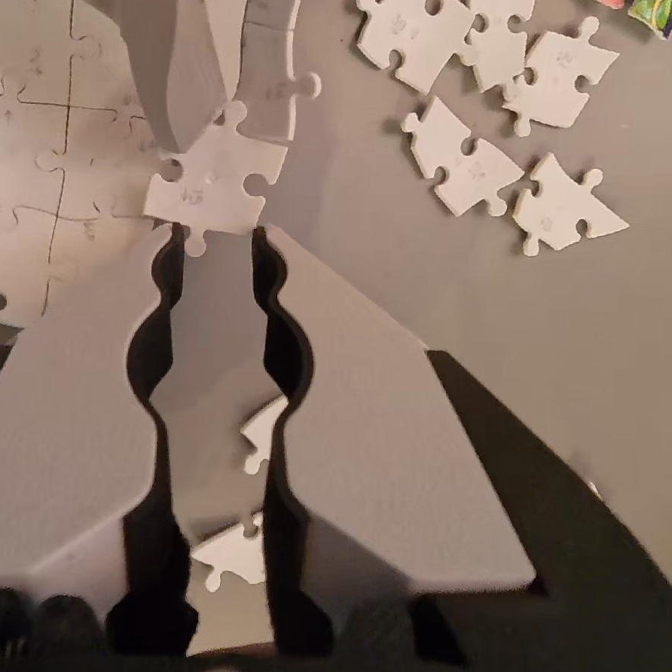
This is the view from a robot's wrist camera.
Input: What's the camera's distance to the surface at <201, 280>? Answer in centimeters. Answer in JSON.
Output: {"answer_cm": 16.8}
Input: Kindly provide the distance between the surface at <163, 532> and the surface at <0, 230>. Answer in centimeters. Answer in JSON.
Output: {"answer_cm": 10.3}
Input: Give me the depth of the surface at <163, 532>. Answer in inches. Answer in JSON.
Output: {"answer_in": 2.9}
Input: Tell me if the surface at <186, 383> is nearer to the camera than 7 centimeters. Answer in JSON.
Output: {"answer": false}
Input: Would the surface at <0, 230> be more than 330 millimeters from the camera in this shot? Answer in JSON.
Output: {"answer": false}
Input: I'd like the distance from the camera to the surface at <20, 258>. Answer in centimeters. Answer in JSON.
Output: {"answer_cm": 14.1}
